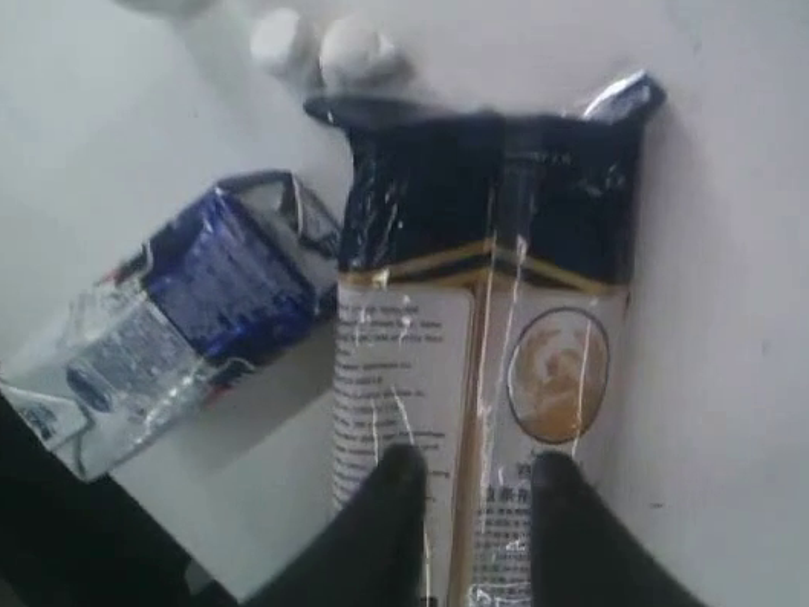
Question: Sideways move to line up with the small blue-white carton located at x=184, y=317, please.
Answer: left by 76 mm

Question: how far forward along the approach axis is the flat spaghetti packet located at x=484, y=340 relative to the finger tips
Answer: 91 mm

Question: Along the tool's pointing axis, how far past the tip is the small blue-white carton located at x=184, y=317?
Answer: 85 mm

